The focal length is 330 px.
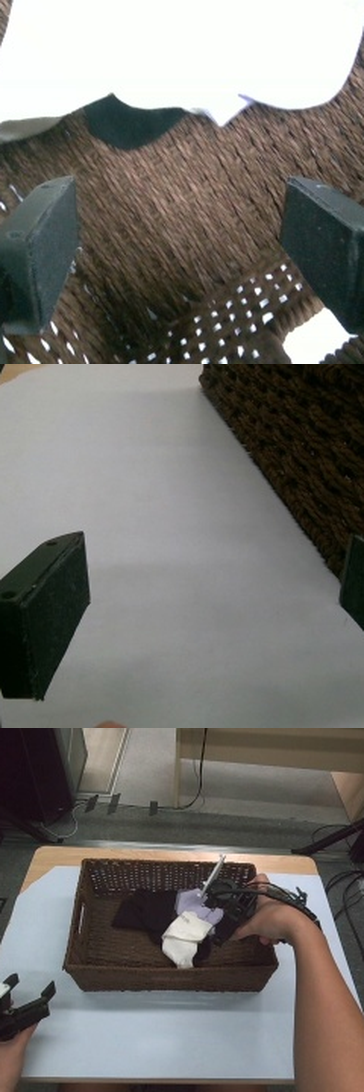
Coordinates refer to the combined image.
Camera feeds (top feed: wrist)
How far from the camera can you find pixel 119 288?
0.674ft

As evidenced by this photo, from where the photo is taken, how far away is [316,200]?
8.7 cm

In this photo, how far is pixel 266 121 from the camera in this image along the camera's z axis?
0.204 m

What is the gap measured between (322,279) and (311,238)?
10mm

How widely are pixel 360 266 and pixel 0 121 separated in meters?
0.151

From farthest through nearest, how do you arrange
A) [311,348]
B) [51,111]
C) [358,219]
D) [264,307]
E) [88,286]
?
1. [311,348]
2. [88,286]
3. [264,307]
4. [51,111]
5. [358,219]

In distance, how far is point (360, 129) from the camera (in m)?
0.213

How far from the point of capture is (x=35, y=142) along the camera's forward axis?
0.187 meters

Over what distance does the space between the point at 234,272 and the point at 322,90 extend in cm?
12.0

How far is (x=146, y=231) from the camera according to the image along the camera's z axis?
0.669 ft

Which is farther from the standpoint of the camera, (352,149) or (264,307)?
(352,149)

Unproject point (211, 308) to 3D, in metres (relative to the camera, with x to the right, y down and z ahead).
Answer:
(0.017, 0.077, 0.202)

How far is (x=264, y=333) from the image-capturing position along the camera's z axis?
0.160 meters

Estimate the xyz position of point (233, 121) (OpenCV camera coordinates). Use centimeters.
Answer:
(3.0, -3.6, 20.2)

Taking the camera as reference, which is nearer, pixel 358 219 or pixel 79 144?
pixel 358 219

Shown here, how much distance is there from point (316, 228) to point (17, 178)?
0.167 meters

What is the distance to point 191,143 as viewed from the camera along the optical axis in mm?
200
